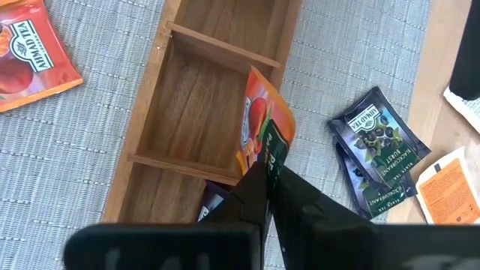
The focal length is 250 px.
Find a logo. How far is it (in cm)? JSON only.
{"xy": [27, 48], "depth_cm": 15.4}
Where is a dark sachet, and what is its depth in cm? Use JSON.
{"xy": [384, 148], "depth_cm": 21.6}
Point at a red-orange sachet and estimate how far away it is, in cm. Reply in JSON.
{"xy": [39, 74], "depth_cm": 15.6}
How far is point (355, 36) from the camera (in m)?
0.22
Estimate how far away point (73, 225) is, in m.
0.17
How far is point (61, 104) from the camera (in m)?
0.16
